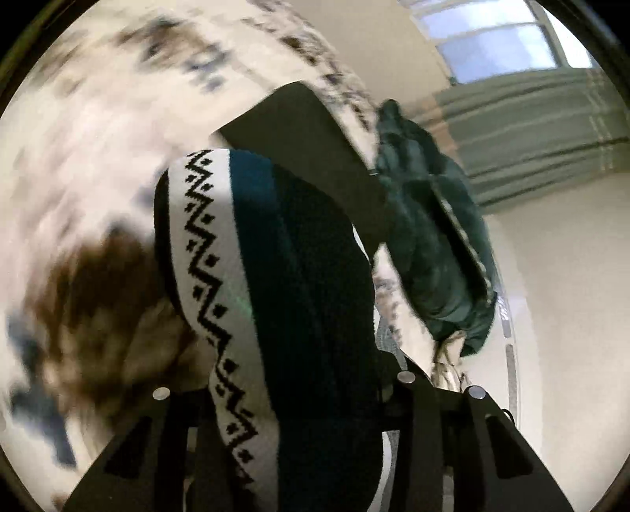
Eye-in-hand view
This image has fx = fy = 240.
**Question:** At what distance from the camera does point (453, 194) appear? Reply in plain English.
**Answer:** The camera sees point (453, 194) at a depth of 0.516 m.

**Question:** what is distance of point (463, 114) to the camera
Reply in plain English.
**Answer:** The distance from the camera to point (463, 114) comes out to 0.889 m.

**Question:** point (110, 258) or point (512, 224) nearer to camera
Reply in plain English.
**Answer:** In this photo, of point (110, 258) and point (512, 224), the one closer to the camera is point (110, 258).

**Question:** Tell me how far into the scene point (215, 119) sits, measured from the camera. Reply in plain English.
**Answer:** The distance from the camera to point (215, 119) comes out to 0.225 m.

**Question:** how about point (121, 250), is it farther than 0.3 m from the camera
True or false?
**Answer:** false

